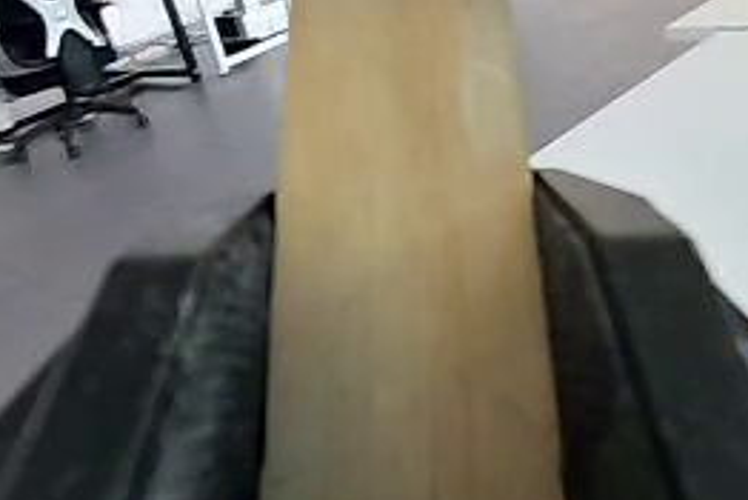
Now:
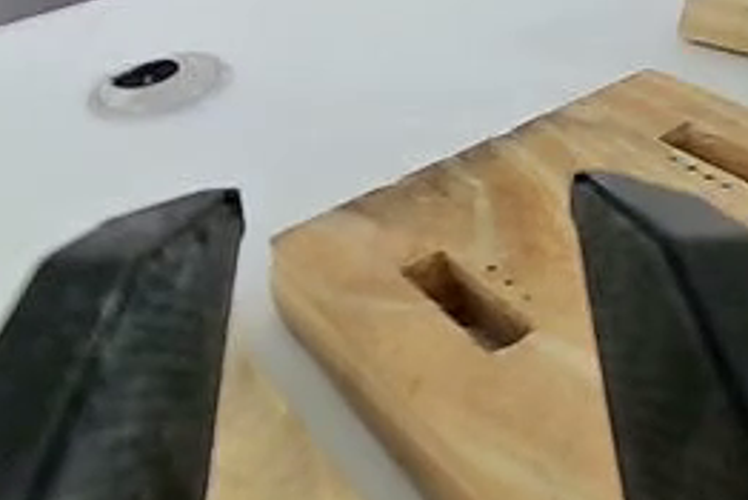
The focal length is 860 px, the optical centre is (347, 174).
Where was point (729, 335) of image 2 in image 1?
on the gripper
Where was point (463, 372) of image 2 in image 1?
out of view
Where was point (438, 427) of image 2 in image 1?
out of view
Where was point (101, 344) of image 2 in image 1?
on the gripper
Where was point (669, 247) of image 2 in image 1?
on the gripper
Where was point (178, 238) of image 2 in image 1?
on the gripper
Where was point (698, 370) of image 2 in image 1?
on the gripper
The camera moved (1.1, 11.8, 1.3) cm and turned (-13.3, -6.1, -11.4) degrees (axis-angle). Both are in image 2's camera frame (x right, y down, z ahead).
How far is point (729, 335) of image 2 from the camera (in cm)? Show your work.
Match in image 1: it moves with the camera, so can't triangulate
Depth by eye ≈ 6.4 cm
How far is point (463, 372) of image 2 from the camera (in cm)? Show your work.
Match in image 1: out of view, so can't triangulate
Depth by eye ≈ 18.5 cm
